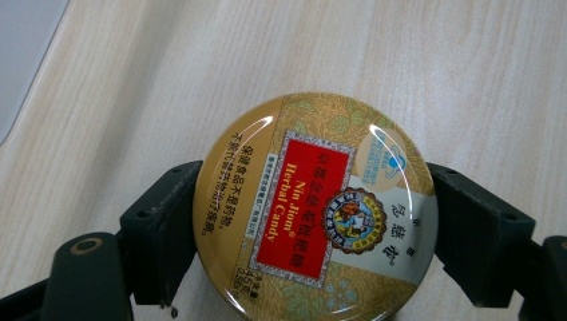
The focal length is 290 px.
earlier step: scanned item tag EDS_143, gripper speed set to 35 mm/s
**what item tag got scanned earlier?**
the scanned item tag was EDS_143.

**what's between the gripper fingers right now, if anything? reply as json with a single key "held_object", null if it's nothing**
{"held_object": "round gold candy tin"}

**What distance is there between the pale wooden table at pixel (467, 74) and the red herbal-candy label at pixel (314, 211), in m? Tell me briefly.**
Estimated: 0.092 metres.

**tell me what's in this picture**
a round gold nin jiom herbal candy tin sits between two black gripper fingers, over a pale wood-grain surface.

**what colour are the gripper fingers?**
black

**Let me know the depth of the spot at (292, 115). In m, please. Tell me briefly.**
0.076 metres or so.

